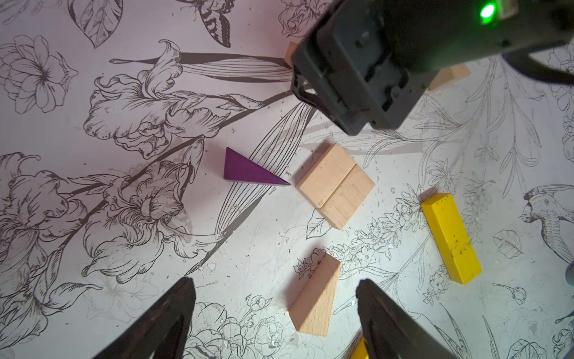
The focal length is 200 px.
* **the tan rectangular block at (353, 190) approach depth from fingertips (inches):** 4.5
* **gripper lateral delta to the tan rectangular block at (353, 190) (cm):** 7.7 right
